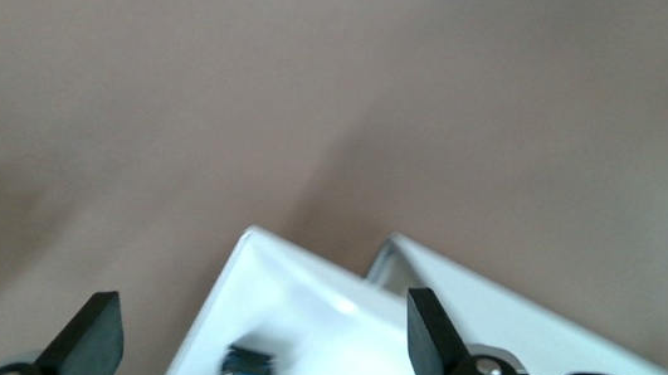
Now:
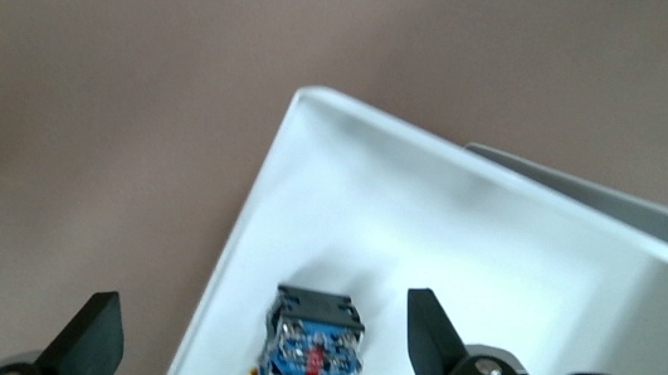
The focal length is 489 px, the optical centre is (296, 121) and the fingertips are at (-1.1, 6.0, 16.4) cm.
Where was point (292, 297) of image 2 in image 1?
[237, 354]
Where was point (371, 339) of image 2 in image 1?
out of view
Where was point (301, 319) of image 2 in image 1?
[238, 371]
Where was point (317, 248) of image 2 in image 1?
[256, 323]
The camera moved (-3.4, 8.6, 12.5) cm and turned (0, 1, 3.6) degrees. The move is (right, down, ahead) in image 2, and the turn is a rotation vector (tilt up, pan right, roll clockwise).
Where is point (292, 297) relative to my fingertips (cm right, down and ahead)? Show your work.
Match in image 1: (237, 354)
Lens distortion: small
Without the rotation = (237, 354) rotated by (0, -1, -3.6) degrees = (243, 358)
Shift in y = 358 − 297 = 61 px
Pixels from centre = 358 − 121 = 237 px
Depth = (focal length × move down − pixels from centre × move ahead) / shift = (489 × 8.6 − 237 × 12.5) / 61 = (4205.4 − 2962.5) / 61 = 1242.9 / 61 = 20.4 cm
Right of the camera = (x − centre x) × depth / focal length = (292 − 296) × 20.4 / 489 = -0.2 cm
Down from the camera = (y − centre y) × depth / focal length = (297 − 121) × 20.4 / 489 = 7.3 cm
Offset = (right, down, depth) − fingertips = (-0.2, 7.3, 20.4) − (-1.1, 6.0, 16.4) = (0.9, 1.3, 4.0) cm
Between the fingers? no
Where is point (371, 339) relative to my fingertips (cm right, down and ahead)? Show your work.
Match in image 1: out of view, so can't triangulate
Depth ≈ 21.0 cm
Right of the camera = (x − centre x) × depth / focal length = (371 − 296) × 21.0 / 489 = 3.2 cm
Down from the camera = (y − centre y) × depth / focal length = (339 − 121) × 21.0 / 489 = 9.4 cm
Offset = (right, down, depth) − fingertips = (3.2, 9.4, 21.0) − (-1.1, 6.0, 16.4) = (4.3, 3.4, 4.6) cm
Between the fingers? no
